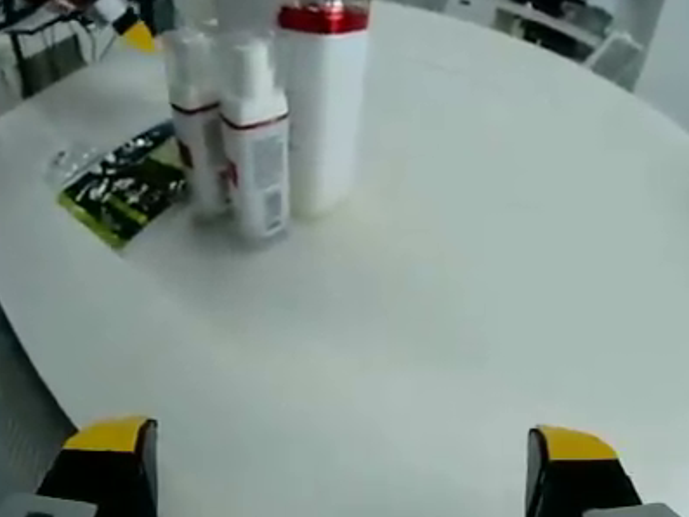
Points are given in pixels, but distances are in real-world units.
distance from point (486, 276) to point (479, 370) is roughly 2.6 inches
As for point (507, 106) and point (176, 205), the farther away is point (507, 106).
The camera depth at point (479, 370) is 6.8 inches.
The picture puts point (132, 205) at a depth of 9.0 inches.
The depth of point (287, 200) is 7.7 inches.
